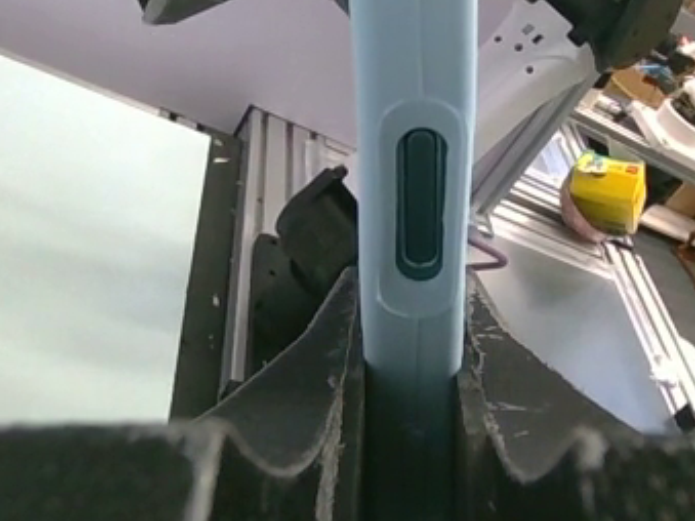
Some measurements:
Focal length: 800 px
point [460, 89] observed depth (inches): 3.1
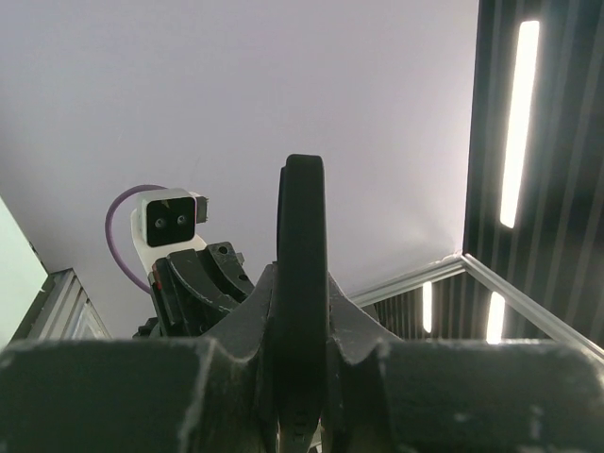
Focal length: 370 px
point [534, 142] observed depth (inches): 80.7
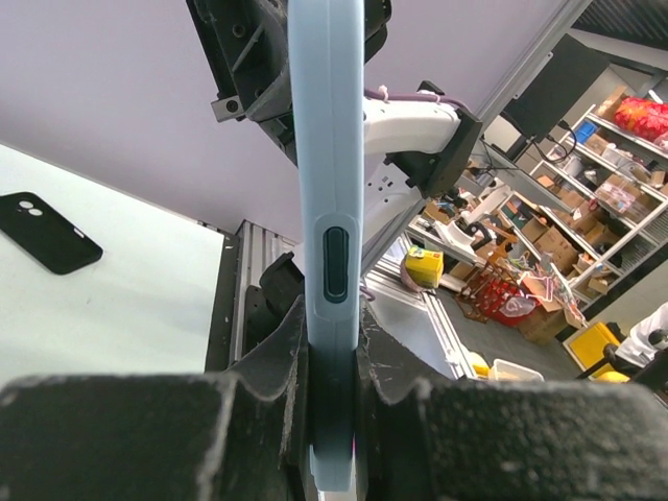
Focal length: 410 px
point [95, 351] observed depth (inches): 18.8
